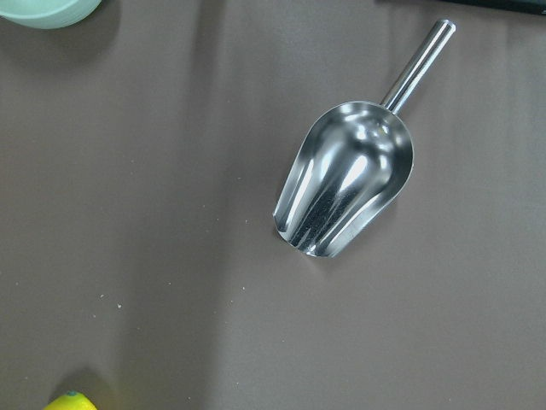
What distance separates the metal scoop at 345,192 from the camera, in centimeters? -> 35.3
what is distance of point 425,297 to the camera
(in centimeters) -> 37.4
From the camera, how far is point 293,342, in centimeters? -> 36.9
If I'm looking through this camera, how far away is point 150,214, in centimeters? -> 38.0
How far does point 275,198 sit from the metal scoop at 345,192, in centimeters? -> 6.9
